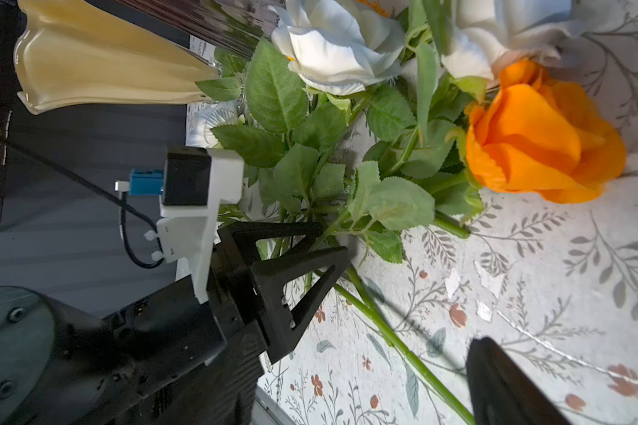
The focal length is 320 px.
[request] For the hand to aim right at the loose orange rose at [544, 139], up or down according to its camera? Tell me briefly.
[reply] Needs to go up.
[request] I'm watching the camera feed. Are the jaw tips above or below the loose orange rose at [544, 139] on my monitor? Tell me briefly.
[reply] The jaw tips appear below the loose orange rose at [544, 139] in the photo.
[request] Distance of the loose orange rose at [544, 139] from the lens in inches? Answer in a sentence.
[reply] I'd estimate 4.8 inches.
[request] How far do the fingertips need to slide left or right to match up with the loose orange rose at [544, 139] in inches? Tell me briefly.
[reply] From here, 2.7 inches to the right.
